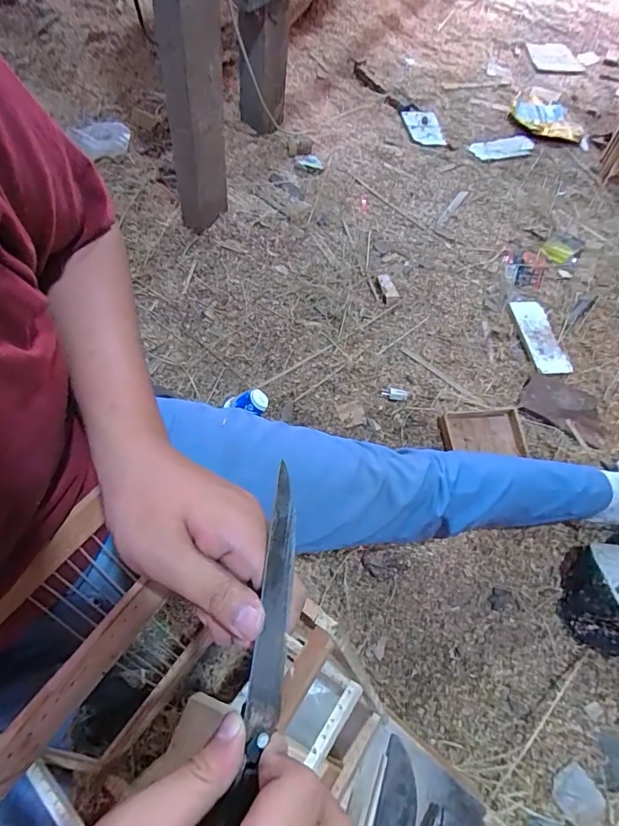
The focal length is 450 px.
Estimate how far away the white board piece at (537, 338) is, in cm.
110.4
